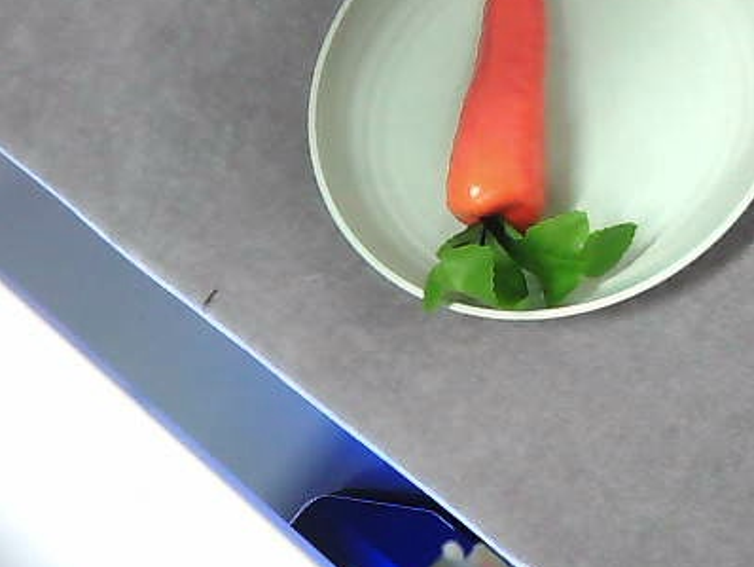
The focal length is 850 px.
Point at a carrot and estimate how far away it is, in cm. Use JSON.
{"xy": [497, 165], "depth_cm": 33.1}
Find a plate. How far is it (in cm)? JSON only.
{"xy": [673, 50], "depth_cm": 36.4}
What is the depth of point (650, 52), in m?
0.366
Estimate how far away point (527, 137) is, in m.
0.339
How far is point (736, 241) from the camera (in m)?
0.344
